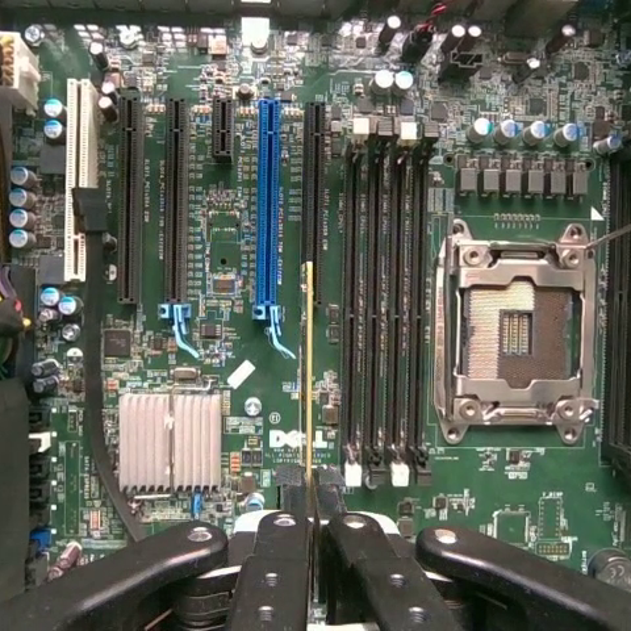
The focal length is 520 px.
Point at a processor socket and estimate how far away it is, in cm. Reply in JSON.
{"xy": [514, 303], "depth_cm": 23.7}
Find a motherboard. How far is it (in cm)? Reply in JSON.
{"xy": [359, 296], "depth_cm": 23.5}
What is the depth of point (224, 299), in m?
0.235
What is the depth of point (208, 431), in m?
0.230
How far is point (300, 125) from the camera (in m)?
0.235
